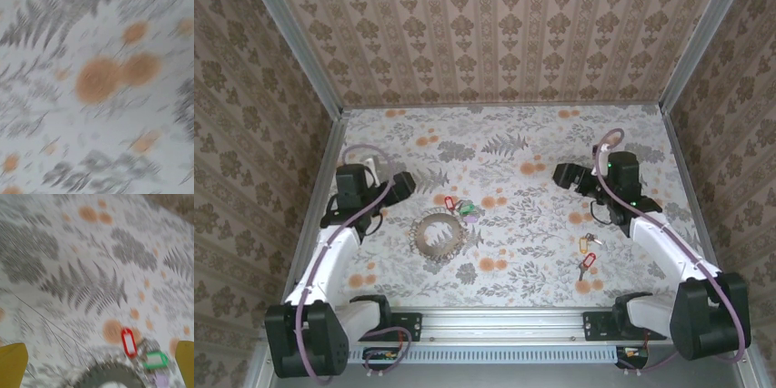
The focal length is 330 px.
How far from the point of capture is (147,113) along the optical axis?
27.6 centimetres

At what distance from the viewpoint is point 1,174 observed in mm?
327

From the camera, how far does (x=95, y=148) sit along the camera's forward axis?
28.7 centimetres

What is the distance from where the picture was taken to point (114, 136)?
28.3 cm

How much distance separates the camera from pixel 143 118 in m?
0.276

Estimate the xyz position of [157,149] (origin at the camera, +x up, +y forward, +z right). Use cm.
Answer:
(-4.0, 26.1, 4.5)

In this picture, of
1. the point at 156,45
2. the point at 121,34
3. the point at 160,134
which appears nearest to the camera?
the point at 160,134

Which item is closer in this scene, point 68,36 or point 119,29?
point 119,29

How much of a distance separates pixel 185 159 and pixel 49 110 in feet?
0.459

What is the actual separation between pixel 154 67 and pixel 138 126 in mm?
52

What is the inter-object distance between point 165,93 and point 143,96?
0.018 meters

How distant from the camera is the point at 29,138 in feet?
1.069

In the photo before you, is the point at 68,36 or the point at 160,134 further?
the point at 68,36

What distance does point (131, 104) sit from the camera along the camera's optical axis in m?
0.286

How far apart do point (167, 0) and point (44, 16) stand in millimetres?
146

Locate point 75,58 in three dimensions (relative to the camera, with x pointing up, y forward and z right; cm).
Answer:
(3.9, 33.5, -2.2)

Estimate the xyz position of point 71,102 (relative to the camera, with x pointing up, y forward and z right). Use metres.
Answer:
(-0.005, 0.318, -0.025)

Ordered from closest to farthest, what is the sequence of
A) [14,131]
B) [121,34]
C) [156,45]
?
[156,45]
[121,34]
[14,131]

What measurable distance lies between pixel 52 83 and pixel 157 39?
0.366ft

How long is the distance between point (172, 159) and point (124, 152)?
39mm

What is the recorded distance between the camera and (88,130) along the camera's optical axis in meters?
0.297

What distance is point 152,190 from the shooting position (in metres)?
0.251

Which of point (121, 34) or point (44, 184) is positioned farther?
point (121, 34)
